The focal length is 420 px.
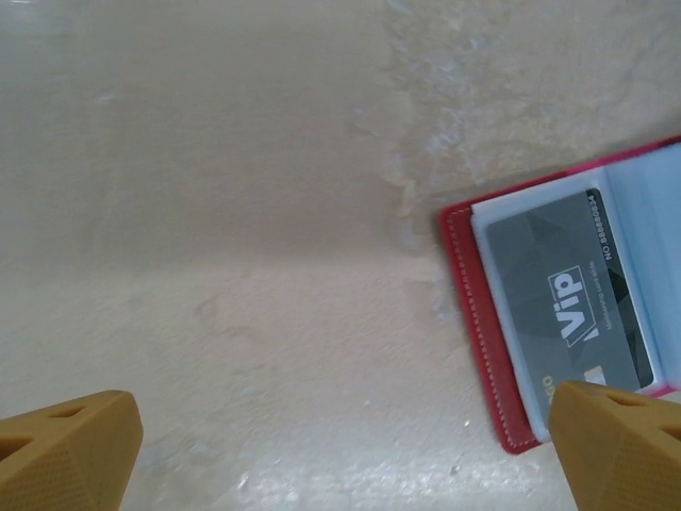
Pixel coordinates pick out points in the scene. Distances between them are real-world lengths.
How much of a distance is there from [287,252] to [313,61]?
7.6 cm

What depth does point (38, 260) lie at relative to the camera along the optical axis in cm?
15.5

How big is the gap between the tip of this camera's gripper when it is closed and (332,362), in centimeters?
7.3

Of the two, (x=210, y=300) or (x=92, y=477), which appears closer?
(x=92, y=477)

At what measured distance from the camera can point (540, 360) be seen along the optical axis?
16.6cm

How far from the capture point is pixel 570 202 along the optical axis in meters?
0.165

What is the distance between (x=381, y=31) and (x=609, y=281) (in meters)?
0.137

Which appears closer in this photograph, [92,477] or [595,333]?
[92,477]

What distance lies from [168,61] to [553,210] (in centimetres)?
16.1

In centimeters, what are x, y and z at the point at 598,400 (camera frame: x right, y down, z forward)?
(5.0, 2.8, 7.8)

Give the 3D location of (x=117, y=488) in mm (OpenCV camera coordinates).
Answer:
(-46, 50, 87)

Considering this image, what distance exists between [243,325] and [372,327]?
51 millimetres

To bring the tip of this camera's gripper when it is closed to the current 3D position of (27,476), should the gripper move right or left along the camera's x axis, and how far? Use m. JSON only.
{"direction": "left", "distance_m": 0.048}

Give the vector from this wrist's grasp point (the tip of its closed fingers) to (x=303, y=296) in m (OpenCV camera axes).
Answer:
(-0.014, -0.017, 0.070)

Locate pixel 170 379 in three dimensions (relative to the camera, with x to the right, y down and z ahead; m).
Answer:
(-0.064, 0.049, 0.161)

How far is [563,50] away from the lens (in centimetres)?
17.1

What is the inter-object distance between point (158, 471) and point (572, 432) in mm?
149

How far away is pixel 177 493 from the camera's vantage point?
0.162 meters

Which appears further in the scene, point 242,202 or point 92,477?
point 242,202

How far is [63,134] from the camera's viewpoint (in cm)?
15.5

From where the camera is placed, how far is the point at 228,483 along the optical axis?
0.163m

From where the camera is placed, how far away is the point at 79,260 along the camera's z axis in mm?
157

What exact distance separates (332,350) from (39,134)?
13.9 centimetres

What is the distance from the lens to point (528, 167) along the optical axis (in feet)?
0.560

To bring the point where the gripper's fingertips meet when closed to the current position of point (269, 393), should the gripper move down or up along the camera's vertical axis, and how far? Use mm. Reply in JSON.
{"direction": "down", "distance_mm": 21}
